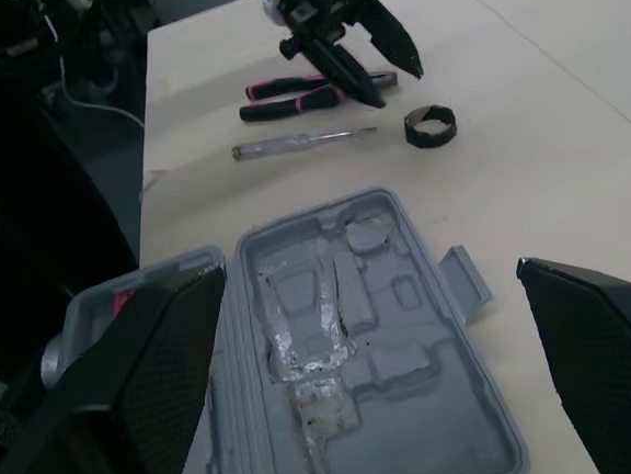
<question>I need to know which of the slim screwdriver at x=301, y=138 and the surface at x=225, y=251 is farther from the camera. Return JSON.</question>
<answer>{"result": "slim screwdriver at x=301, y=138"}</answer>
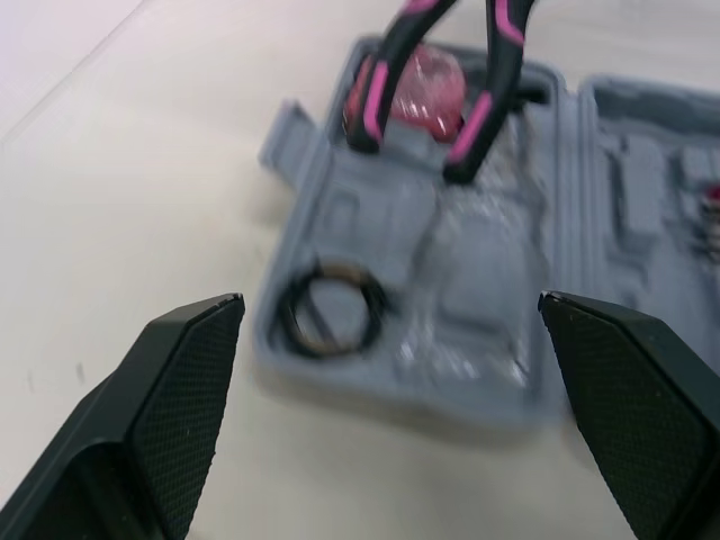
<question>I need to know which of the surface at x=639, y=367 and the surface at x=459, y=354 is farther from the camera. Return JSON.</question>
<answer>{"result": "surface at x=459, y=354"}</answer>
